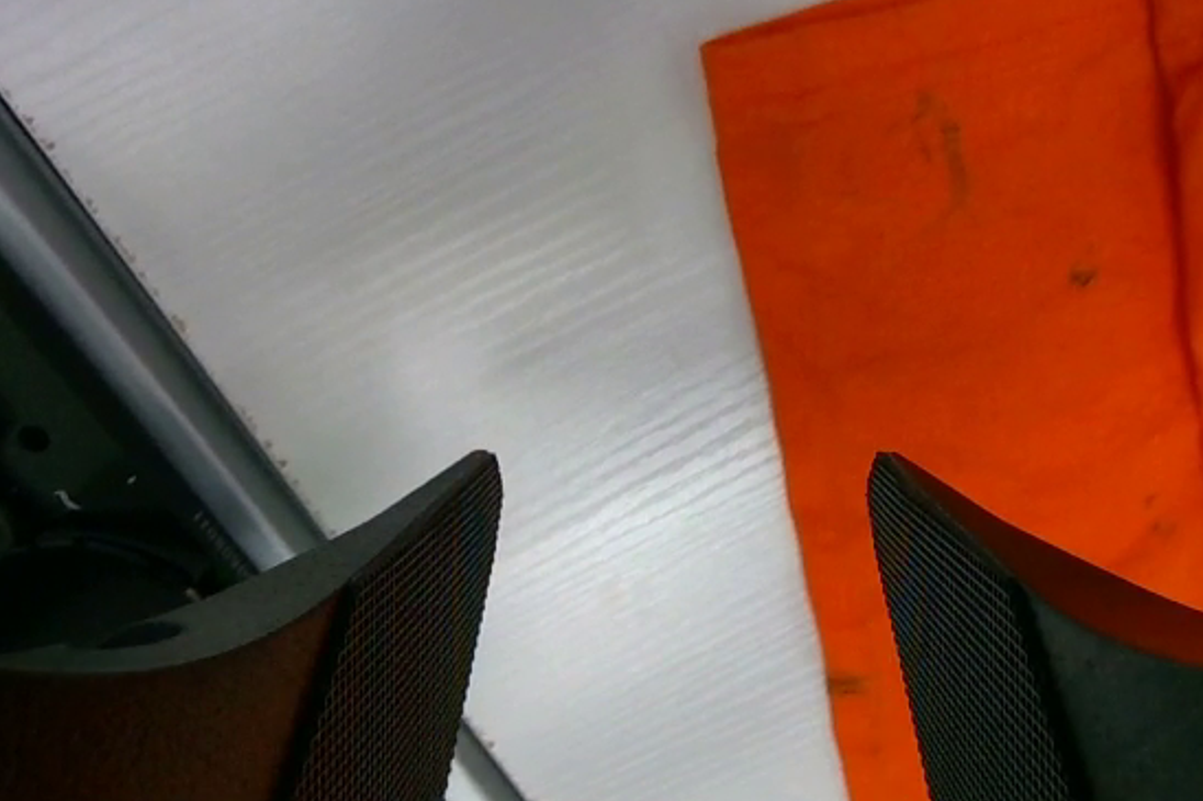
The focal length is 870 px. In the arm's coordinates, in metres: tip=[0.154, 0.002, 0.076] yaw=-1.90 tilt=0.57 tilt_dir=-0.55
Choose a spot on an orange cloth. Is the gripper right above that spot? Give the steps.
Orange cloth: pixel (1065, 196)
Spot straight below the gripper: (646, 364)
Offset right in the image ≈ 0.102 m
Offset up in the image ≈ 0.040 m
Image right, in the arm's axes = (cos(yaw), sin(yaw)) = (cos(-1.90), sin(-1.90)) = (-0.323, -0.946)
Image up, in the arm's axes = (-sin(yaw), cos(yaw)) = (0.946, -0.323)
Move = offset right * image right + offset up * image up = 0.102 * (-0.323, -0.946) + 0.040 * (0.946, -0.323) = (0.005, -0.109) m
New position = tip + move = (0.154, 0.002) + (0.005, -0.109) = (0.159, -0.107) m
Length of the move = sqrt(0.005^2 + (-0.109)^2) = 0.109 m
Lined up (within 0.02 m)? 0.109 >= 0.02, so no
